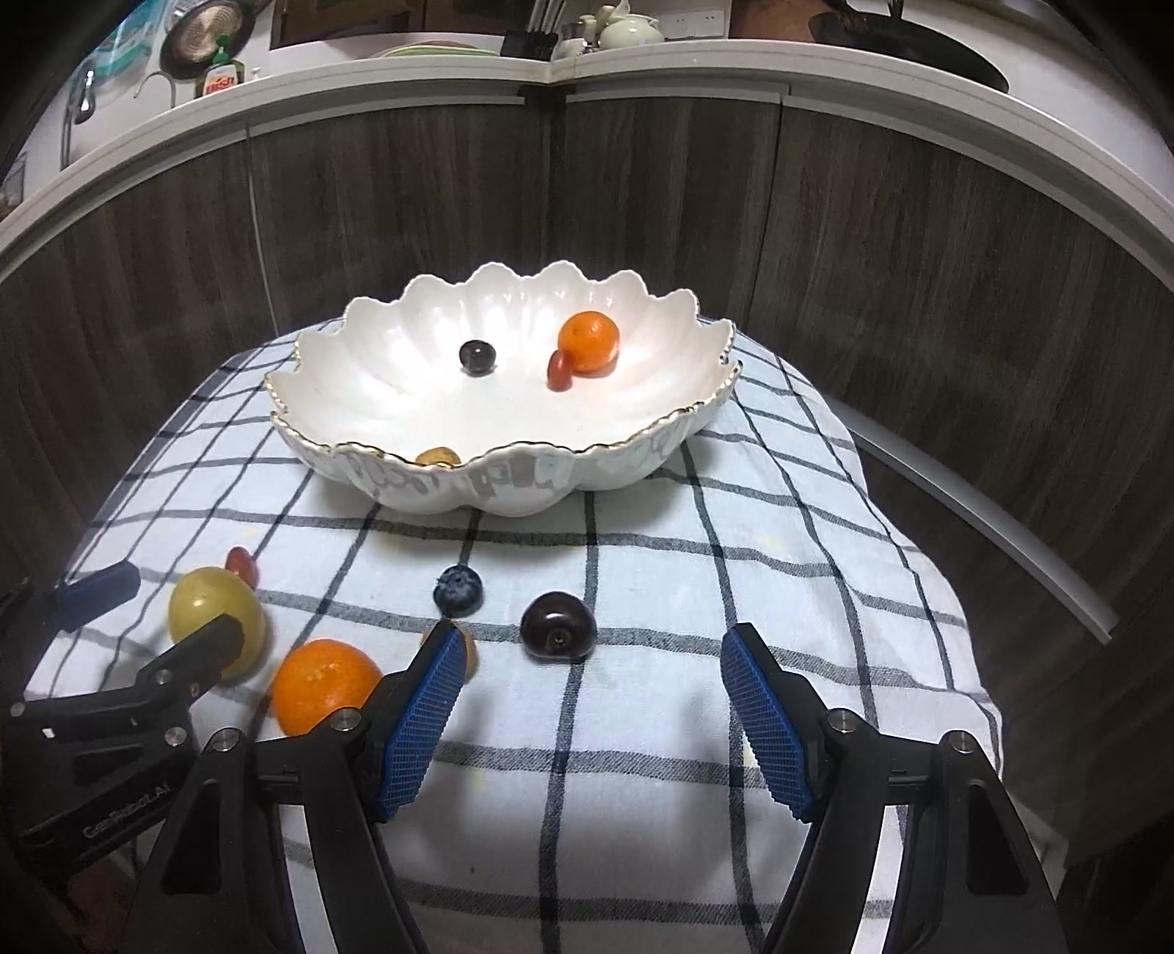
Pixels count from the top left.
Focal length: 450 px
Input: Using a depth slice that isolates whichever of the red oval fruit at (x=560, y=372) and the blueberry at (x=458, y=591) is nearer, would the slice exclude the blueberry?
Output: No.
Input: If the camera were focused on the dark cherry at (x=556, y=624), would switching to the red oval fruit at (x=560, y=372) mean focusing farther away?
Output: Yes.
